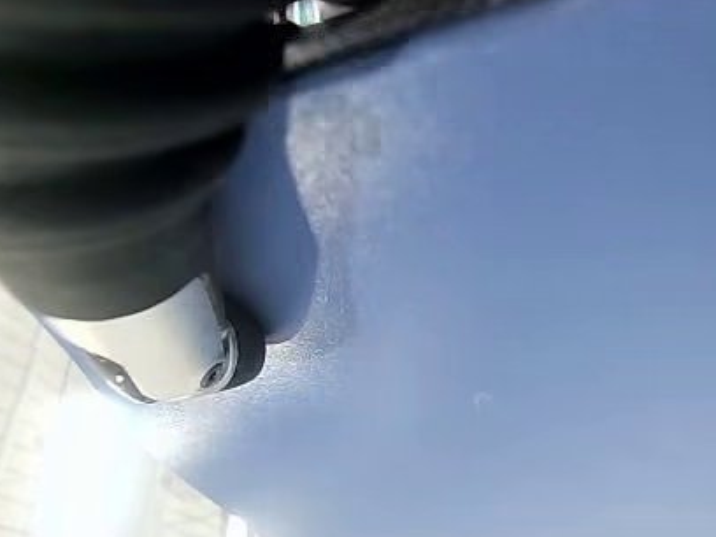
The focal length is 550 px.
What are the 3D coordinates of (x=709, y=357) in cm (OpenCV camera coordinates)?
(5.9, 1.5, 9.3)

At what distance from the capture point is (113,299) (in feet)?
0.32

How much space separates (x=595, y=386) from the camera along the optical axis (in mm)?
104

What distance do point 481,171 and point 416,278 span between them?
0.084 ft

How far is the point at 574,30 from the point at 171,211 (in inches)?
2.44

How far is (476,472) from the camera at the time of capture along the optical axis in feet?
0.43

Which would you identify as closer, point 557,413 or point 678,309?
point 678,309

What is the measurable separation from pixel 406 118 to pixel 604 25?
2.8cm

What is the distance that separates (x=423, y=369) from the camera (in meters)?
0.12

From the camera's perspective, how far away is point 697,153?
0.244 ft

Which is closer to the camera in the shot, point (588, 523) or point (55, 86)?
point (55, 86)

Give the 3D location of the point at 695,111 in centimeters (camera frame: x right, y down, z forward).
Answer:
(4.3, -2.0, 7.1)

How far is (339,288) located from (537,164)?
0.05 metres

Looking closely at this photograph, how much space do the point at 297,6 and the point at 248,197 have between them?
0.119ft

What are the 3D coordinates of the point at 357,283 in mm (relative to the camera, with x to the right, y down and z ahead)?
(0, 3, 111)

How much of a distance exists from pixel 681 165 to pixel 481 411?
0.06m

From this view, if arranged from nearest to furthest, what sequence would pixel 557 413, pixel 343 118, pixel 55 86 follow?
pixel 55 86
pixel 343 118
pixel 557 413

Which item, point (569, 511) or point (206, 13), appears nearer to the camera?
point (206, 13)

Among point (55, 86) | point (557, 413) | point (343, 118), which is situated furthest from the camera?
point (557, 413)

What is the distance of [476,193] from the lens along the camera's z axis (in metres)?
0.09

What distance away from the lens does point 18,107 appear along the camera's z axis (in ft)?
0.21

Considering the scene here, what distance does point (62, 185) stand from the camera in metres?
0.07

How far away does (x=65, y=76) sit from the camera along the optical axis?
65mm
